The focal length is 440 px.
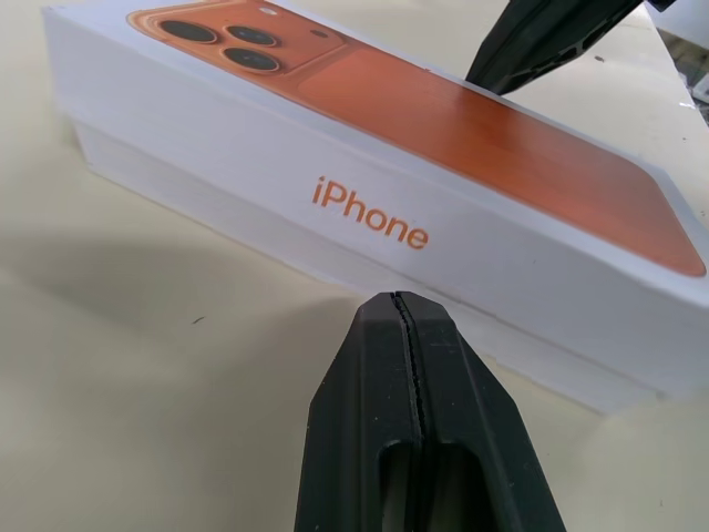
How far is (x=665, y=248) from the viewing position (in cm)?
10.1

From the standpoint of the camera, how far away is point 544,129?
152 mm

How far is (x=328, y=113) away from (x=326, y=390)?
6.3cm

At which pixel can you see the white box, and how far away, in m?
(332,238), 0.110 m

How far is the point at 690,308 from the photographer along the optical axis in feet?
0.293

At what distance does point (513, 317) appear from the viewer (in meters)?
0.105

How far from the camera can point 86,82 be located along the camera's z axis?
0.111 metres

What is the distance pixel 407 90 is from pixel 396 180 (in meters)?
0.055

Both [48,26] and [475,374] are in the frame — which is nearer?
[475,374]

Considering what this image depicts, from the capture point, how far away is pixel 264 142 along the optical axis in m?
0.100

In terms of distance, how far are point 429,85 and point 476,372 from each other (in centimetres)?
11.2

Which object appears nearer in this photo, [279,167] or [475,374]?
[475,374]

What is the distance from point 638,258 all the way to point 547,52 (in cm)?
9.5

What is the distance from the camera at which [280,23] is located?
14.5 cm

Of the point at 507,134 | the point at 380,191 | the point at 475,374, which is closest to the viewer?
the point at 475,374

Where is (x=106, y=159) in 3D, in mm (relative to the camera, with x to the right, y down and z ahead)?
(-71, -31, 124)

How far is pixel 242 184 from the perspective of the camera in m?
0.110

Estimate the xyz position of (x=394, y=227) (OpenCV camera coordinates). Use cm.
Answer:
(0.9, -0.9, 10.1)
